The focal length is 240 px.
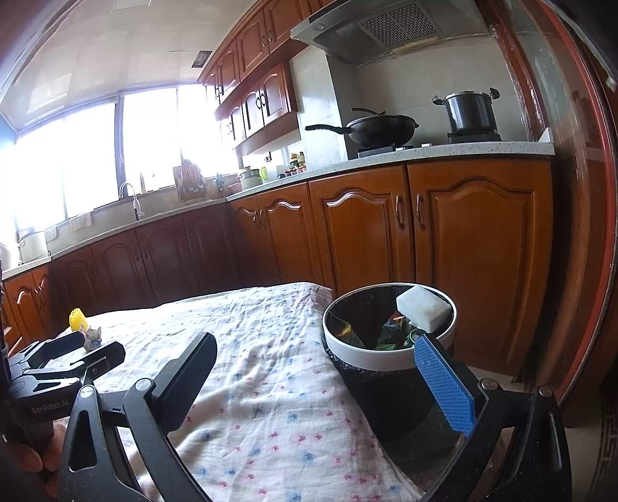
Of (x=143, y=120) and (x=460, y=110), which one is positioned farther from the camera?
(x=143, y=120)

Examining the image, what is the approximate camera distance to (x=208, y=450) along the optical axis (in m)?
0.161

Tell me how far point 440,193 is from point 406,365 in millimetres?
532

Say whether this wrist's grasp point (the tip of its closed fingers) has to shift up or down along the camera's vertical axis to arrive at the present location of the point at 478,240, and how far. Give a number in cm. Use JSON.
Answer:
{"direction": "up", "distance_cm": 10.4}

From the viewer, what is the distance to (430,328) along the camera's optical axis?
293mm

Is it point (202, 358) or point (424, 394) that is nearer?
point (202, 358)

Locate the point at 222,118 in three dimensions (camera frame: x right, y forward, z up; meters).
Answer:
(-0.868, 1.822, 1.390)

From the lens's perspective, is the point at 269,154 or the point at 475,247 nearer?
the point at 475,247

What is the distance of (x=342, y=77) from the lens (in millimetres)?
1016

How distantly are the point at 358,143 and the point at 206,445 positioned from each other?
1.094 m

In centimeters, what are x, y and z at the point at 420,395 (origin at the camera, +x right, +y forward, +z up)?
(14.0, 25.6, -17.1)

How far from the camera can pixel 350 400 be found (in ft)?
0.748

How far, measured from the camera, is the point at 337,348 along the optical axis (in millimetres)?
281

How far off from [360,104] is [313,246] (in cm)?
87.9

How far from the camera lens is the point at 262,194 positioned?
123.0 centimetres

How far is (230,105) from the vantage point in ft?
5.345

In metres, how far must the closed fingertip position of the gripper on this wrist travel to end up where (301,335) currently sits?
0.222

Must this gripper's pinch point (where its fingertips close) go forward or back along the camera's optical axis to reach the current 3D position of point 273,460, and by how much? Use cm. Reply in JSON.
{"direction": "forward", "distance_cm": 2.6}

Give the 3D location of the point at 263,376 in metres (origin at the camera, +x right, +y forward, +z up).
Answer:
(-0.063, 0.270, -0.139)

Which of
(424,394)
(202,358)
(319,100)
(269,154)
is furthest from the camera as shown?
(269,154)

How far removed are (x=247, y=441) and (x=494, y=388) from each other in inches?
8.57

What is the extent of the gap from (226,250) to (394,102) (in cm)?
145.7

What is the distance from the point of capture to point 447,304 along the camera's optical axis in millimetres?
303

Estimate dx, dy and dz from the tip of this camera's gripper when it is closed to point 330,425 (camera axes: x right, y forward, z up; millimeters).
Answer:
(15, 57, -114)

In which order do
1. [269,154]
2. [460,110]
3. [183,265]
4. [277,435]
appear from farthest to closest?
[269,154]
[183,265]
[460,110]
[277,435]

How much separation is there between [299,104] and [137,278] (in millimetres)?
1493

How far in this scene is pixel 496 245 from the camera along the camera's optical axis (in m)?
0.500
